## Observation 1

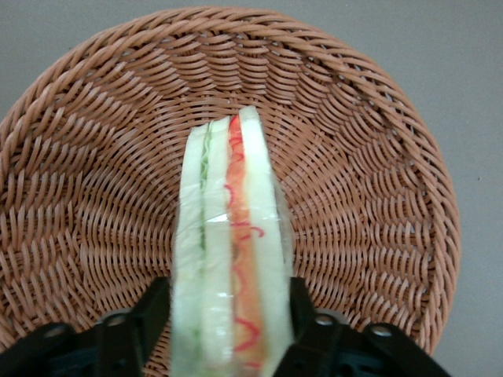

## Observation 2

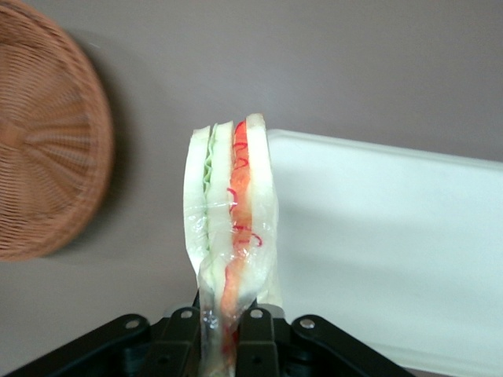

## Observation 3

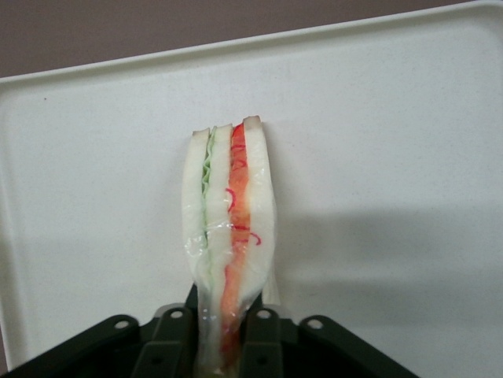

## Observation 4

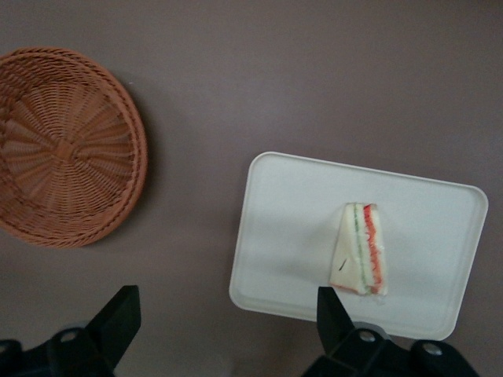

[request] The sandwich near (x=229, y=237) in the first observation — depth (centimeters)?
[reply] 13.8 centimetres
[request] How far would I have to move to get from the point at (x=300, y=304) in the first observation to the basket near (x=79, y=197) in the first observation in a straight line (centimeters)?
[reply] 18.1 centimetres
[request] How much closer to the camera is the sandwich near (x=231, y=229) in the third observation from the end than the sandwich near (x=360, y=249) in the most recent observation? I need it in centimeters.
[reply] 30.1 centimetres
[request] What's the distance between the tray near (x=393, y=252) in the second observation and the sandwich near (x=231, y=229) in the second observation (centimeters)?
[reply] 30.0 centimetres
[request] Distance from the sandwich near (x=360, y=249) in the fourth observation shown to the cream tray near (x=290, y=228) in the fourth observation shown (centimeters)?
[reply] 11.3 centimetres
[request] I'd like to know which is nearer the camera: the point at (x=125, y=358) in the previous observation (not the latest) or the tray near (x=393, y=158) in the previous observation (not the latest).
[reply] The point at (x=125, y=358) in the previous observation (not the latest)
